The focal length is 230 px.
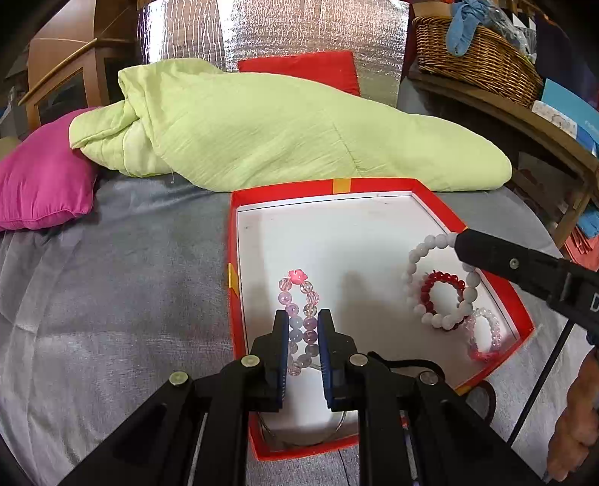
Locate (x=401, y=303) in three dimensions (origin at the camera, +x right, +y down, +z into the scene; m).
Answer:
(0.092, 0.053, 0.189)

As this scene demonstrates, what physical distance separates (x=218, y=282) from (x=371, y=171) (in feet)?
0.867

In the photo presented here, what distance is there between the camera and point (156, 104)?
0.235 m

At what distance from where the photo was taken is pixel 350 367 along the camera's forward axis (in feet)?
0.242

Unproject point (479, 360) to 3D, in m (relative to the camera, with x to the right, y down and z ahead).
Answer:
(0.163, 0.103, 0.141)

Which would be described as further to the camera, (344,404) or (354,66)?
(354,66)

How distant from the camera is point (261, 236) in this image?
25.2 centimetres

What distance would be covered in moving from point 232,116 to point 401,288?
28.2cm

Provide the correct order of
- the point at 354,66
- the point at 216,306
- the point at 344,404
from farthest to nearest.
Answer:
the point at 354,66, the point at 216,306, the point at 344,404

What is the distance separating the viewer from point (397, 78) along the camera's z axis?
700 mm

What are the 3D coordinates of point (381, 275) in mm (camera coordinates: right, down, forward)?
(79, 31, 213)

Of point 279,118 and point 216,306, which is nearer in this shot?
point 216,306

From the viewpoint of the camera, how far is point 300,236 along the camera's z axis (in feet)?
0.827

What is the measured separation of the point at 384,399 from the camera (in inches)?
2.21

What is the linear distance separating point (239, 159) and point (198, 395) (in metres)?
0.287

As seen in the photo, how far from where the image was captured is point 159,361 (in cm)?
14.9

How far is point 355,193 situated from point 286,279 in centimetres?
21.2

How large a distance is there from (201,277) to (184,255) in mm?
42

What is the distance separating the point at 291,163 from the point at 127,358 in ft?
0.996

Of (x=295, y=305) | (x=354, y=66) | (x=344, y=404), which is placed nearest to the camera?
(x=344, y=404)

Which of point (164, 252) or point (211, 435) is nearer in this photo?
point (211, 435)

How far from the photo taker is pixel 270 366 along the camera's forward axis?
0.077 m

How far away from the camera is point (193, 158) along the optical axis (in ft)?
0.877
